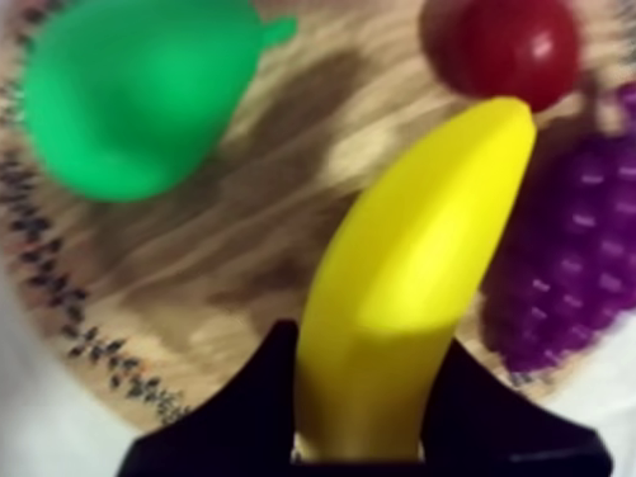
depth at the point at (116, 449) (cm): 24
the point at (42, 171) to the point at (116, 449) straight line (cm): 16
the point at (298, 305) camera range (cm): 22
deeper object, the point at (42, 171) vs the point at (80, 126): point at (42, 171)
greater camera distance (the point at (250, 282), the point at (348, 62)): point at (250, 282)
